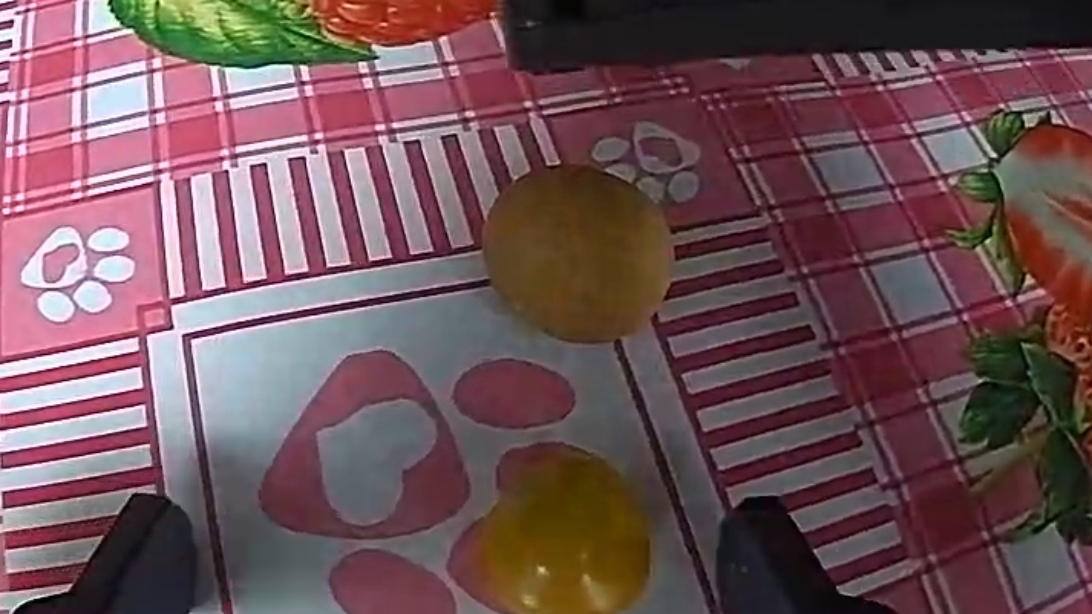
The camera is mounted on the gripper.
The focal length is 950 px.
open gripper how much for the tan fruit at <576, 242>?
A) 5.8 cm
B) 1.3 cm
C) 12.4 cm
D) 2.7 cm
D
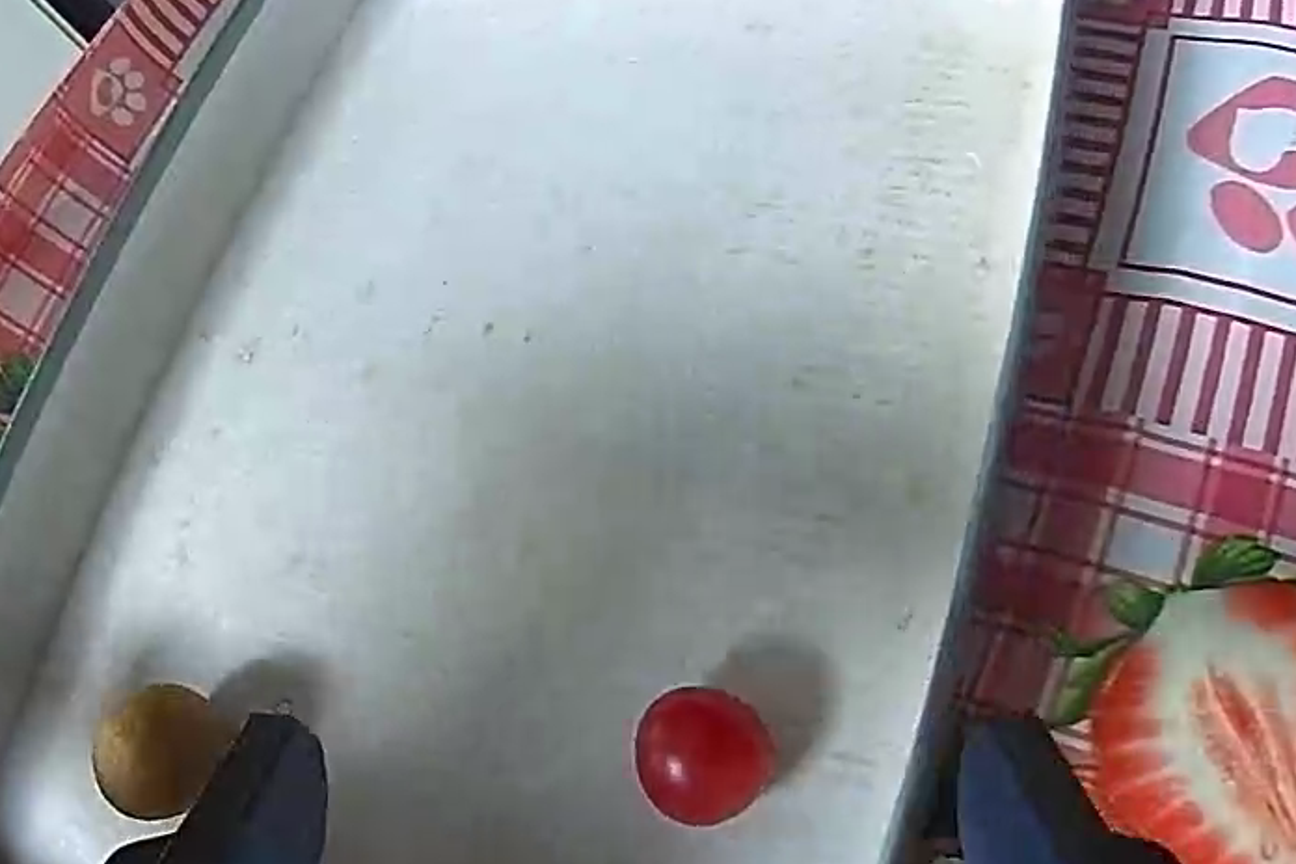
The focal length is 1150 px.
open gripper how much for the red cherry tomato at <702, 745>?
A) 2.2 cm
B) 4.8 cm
A
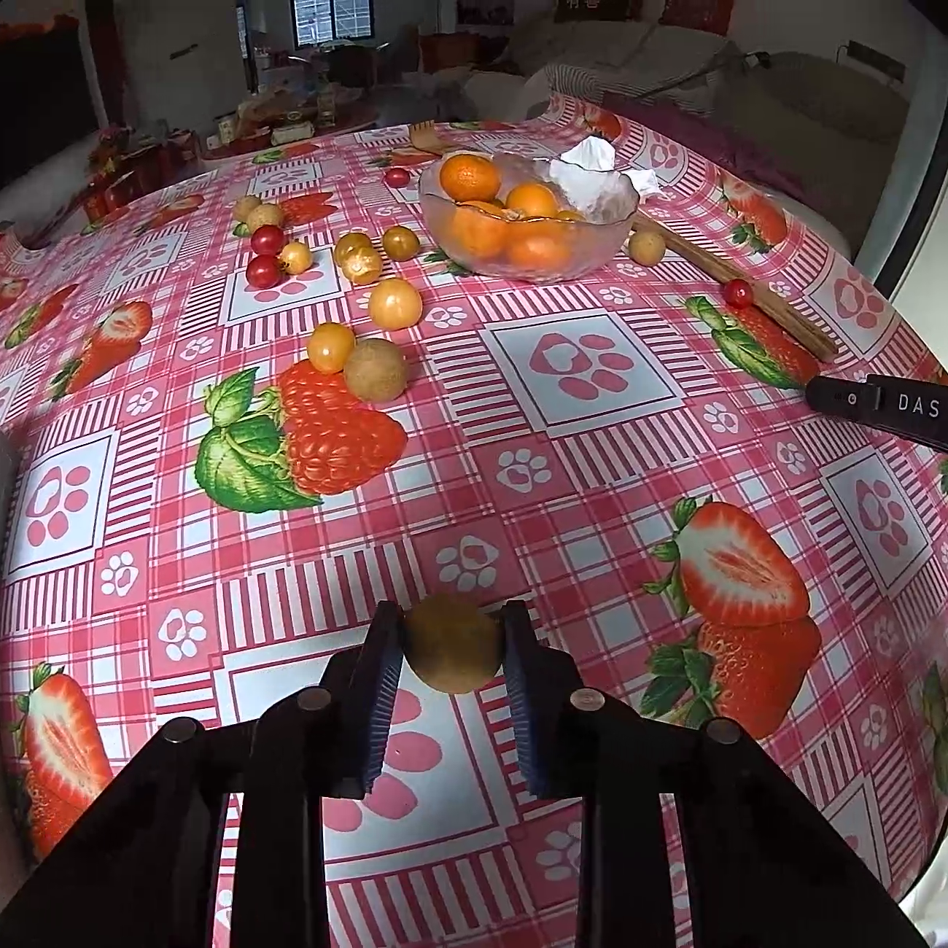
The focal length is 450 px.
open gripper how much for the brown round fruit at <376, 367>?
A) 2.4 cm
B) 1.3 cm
A
